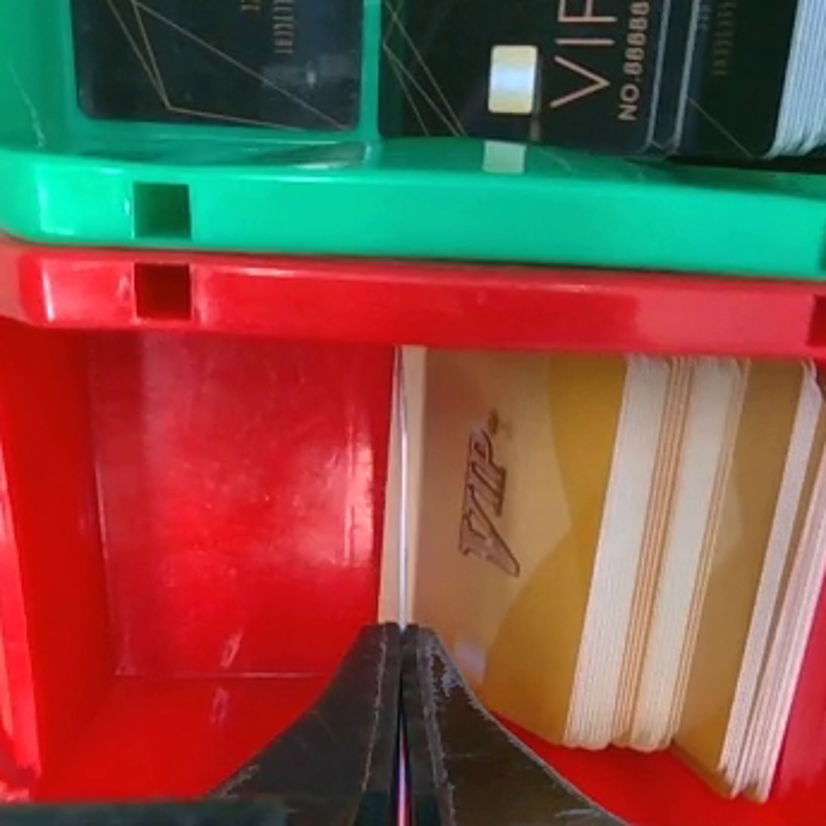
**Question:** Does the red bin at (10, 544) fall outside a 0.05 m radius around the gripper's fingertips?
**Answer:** yes

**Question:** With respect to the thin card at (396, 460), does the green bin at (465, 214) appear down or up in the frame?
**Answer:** up

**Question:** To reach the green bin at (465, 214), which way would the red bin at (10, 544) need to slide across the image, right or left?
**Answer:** right

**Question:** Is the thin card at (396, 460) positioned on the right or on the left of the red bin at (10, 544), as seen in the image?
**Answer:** right

